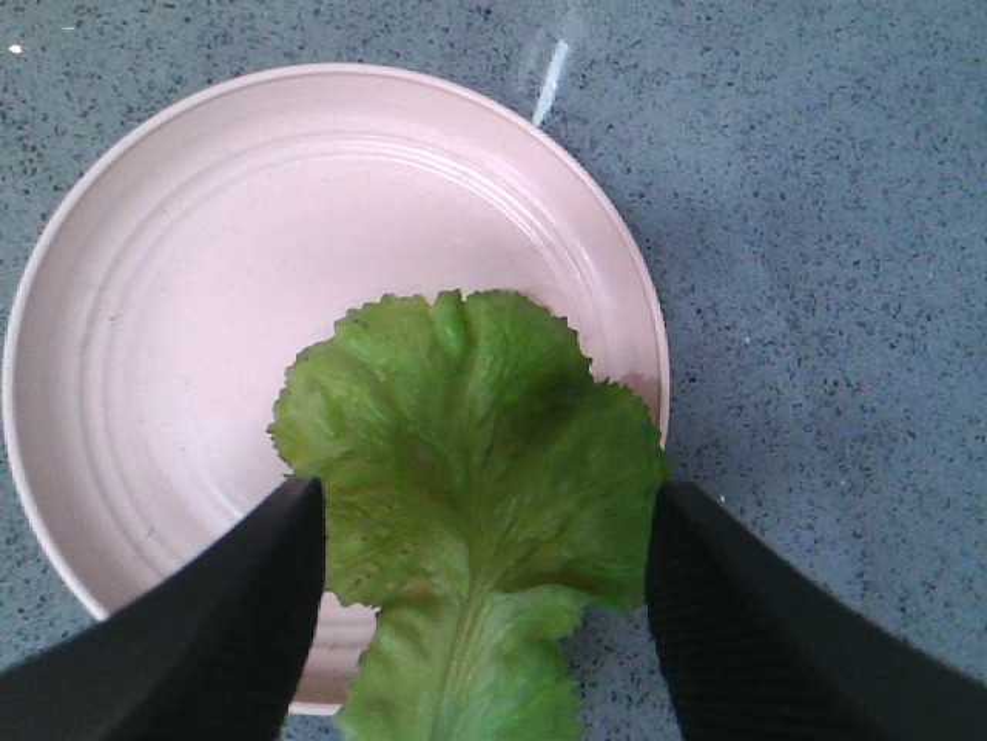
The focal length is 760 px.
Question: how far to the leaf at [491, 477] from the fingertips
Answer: 95mm

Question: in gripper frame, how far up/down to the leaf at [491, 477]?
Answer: 41mm down

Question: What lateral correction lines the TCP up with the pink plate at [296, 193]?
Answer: 64mm left

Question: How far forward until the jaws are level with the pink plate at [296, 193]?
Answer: 157mm

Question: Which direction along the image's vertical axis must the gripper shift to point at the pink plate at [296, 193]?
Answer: up

